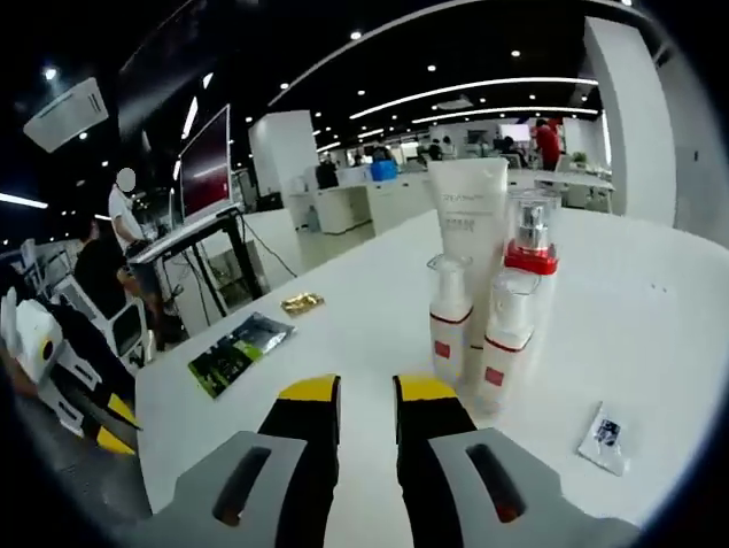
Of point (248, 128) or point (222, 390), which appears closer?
point (222, 390)

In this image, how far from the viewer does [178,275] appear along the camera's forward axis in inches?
51.85

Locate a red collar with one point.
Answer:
(526, 254)

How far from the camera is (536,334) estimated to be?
12.9 centimetres

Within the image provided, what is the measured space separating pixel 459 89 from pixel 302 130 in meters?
3.371

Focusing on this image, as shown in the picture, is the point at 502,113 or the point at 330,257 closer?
the point at 330,257

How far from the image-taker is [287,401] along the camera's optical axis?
77 millimetres

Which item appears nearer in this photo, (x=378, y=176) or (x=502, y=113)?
(x=378, y=176)

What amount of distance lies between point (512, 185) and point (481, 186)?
2162 mm

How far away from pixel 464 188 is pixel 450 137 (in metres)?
5.585

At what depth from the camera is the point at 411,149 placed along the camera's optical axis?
4.784 meters

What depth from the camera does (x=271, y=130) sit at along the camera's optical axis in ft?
12.295

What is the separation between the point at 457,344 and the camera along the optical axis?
0.540 ft

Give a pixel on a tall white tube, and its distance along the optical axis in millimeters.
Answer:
[473, 223], 152 millimeters

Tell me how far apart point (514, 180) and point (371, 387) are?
88.31 inches

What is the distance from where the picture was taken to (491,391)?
5.57 inches

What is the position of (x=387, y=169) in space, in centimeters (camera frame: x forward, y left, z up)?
(289.4, -29.3, 133.5)

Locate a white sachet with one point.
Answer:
[604,435]

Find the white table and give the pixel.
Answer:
(640,344)

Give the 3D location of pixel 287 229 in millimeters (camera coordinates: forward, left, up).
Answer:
(1961, 651, 378)

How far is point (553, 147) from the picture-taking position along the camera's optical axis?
247.6 centimetres
